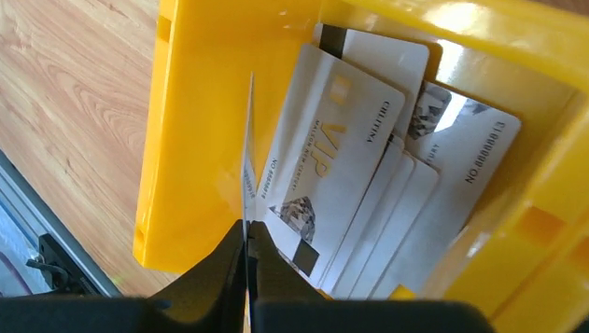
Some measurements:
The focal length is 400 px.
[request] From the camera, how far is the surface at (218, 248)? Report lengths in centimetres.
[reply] 11.3 centimetres
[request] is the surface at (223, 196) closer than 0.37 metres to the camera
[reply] yes
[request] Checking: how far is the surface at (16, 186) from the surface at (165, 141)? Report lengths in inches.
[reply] 17.1 inches
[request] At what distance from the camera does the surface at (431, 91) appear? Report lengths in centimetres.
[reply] 15.1 centimetres
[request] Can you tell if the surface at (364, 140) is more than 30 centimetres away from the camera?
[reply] no
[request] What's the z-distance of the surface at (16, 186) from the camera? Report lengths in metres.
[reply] 0.459 metres
